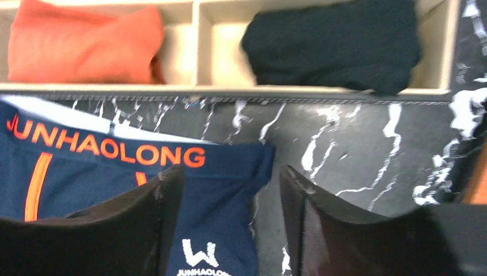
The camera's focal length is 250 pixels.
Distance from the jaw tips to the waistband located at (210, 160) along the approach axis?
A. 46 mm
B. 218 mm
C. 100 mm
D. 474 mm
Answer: A
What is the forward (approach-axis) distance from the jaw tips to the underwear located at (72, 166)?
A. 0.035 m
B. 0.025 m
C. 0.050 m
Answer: C
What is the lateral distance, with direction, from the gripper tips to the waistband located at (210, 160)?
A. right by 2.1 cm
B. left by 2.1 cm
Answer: B
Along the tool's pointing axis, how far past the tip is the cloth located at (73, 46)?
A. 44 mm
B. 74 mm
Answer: B
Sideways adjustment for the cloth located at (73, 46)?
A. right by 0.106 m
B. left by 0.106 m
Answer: B
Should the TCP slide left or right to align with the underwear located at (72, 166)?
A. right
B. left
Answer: B
